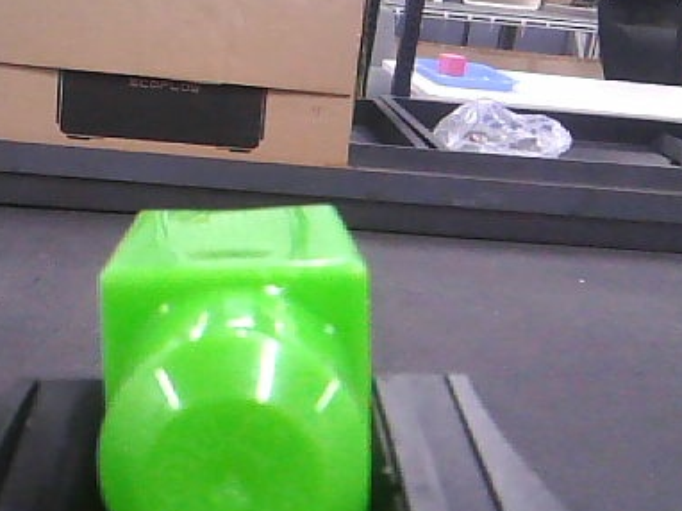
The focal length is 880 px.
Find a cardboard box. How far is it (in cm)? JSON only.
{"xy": [156, 56], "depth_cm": 99.0}
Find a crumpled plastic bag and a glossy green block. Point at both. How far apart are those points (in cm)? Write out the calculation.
Crumpled plastic bag: at (499, 127), depth ≈ 174.7 cm
Glossy green block: at (232, 329), depth ≈ 8.8 cm
Difference in the image plane ≈ 55.4 cm
Depth difference = 174.7 − 8.8 = 165.9 cm
Total distance = √(difference in the image plane² + depth difference²) = √(55.4² + 165.9²) = 174.9 cm
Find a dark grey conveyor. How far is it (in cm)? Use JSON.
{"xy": [602, 383], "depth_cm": 75.3}
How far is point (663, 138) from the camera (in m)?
2.022
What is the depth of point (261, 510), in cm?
8.4
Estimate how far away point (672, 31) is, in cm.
293.8
